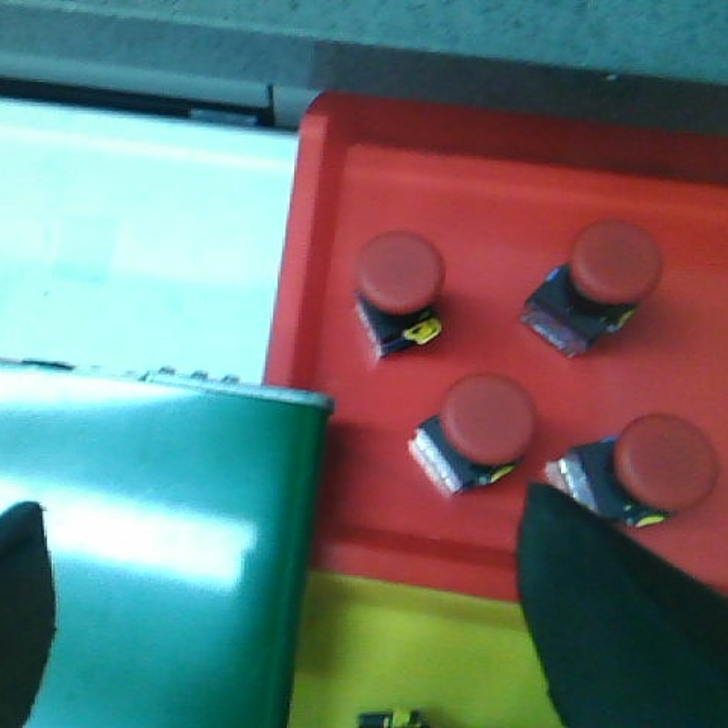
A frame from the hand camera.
Input: How far ahead of the fingertips, in the direction they point, is the red tray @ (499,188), in centimeters? Reply in plain English.
Output: It's 32.2 cm.
Input: I'm aiming for the red tray: left or right from here? Reply in plain English.
Output: right
Input: For this image, determine the depth of the red button @ (486,413). I need it in centimeters. Reply in plain English.
Output: Roughly 30.0 cm from the viewpoint.
Input: For alignment with the red button @ (486,413), what lateral step should the arm take, in centimeters? Reply in plain English.
Output: Maybe 7.9 cm to the right.
